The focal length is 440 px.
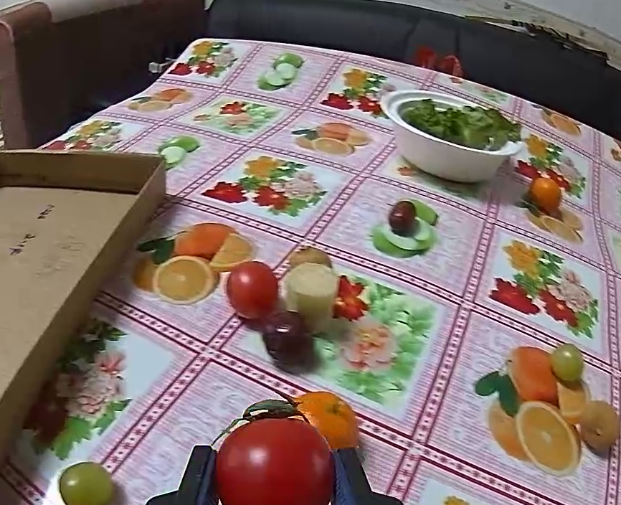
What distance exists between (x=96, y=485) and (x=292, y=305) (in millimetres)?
141

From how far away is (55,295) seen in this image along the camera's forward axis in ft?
0.83

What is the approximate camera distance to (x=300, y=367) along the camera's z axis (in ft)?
0.77

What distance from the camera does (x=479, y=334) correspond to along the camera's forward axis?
0.880 feet

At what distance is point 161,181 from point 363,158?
20.5cm

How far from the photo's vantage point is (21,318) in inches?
9.25

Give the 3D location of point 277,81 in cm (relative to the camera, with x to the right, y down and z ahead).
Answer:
(-4.1, -23.7, 57.5)

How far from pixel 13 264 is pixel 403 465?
0.970 feet

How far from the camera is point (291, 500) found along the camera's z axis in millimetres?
96

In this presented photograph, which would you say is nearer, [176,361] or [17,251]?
[176,361]

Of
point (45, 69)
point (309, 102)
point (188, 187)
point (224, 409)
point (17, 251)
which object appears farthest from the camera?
point (45, 69)

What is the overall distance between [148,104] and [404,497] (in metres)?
0.55

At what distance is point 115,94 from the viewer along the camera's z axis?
4.497ft

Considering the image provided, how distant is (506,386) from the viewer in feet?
0.77

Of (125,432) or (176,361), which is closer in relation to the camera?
(125,432)

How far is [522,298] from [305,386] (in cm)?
18.3

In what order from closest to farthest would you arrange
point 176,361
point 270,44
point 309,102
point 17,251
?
point 176,361
point 17,251
point 309,102
point 270,44

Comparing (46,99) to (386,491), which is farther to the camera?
(46,99)

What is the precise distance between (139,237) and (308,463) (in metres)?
0.26

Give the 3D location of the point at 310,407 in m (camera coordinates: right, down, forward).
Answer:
(0.000, 0.066, 0.182)

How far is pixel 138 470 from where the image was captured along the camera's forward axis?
0.17 m

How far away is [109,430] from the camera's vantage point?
0.623ft

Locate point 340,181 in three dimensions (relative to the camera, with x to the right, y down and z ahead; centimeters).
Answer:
(2.8, -6.5, 40.3)
